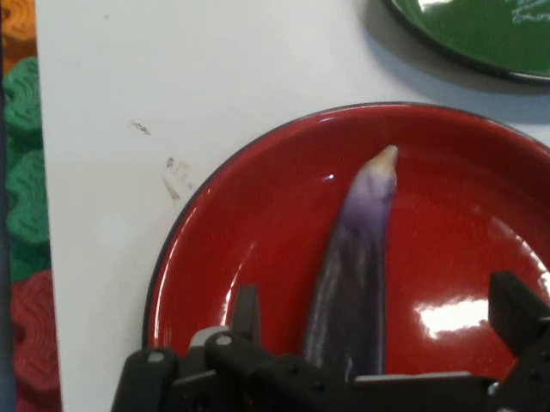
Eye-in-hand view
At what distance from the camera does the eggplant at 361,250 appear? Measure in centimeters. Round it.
The depth is 25 centimeters.
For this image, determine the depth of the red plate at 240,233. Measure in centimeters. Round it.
Approximately 29 centimeters.
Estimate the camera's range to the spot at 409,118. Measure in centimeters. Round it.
Close to 30 centimeters.
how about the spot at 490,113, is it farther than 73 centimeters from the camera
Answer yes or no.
No.
